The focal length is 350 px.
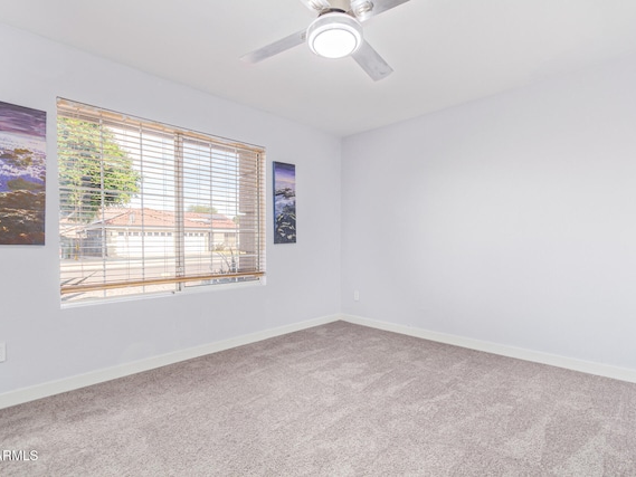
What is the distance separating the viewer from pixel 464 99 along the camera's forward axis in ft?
11.9

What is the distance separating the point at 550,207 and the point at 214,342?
341cm

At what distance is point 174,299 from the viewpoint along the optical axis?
10.6 feet

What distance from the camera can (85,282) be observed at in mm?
2756

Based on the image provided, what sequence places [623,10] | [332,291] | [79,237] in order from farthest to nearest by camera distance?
[332,291]
[79,237]
[623,10]

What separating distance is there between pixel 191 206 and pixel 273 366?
5.64ft

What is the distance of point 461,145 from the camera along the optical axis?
3.75m

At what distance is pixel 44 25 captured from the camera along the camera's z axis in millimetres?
2364

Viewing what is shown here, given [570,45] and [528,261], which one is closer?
[570,45]

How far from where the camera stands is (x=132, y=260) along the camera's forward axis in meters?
3.01

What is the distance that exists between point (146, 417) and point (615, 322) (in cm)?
358

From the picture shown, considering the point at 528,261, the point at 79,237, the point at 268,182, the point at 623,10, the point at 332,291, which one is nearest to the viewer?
the point at 623,10

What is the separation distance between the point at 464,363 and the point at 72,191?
3.59 meters

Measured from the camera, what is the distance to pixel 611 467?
5.71ft

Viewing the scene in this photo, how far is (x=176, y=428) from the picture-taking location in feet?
6.83

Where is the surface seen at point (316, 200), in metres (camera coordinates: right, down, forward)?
(-0.02, -0.50, 4.60)

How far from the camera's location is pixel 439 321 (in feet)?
12.8

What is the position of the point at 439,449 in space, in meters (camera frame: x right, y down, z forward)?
(0.65, 1.14, 1.88)

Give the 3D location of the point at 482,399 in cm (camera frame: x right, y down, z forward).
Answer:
(115, 113, 247)

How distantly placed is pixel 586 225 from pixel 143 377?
12.8 feet

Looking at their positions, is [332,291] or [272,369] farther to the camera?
[332,291]

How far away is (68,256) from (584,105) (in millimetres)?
4360

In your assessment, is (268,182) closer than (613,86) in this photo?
No
